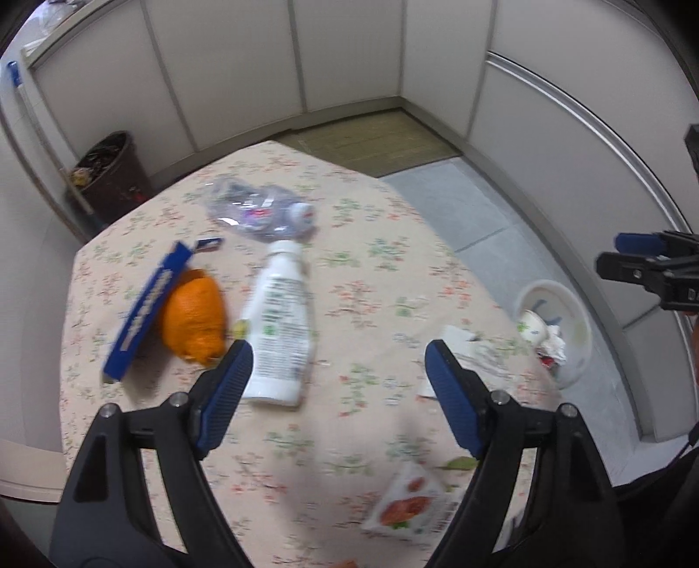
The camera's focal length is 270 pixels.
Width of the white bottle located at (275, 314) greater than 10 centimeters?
Nope.
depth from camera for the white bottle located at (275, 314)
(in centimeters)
Maybe 23.6 centimeters.
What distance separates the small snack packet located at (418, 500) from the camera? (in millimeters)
Estimated at 154 millimeters.
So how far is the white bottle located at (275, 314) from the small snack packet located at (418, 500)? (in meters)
Close to 0.209 meters.
